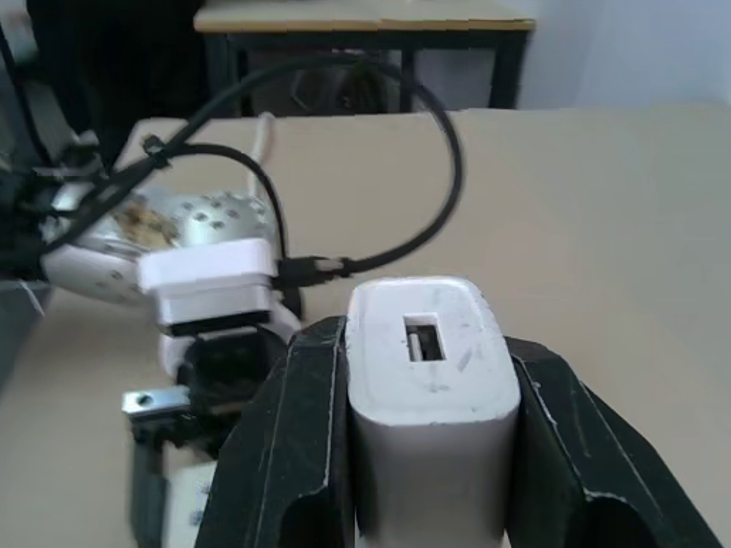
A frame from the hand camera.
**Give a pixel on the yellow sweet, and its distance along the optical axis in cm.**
I can't answer that: there isn't a yellow sweet in the photo.

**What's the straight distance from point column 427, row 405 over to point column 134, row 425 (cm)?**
19.9 cm

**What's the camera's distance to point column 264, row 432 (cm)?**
6.4 cm

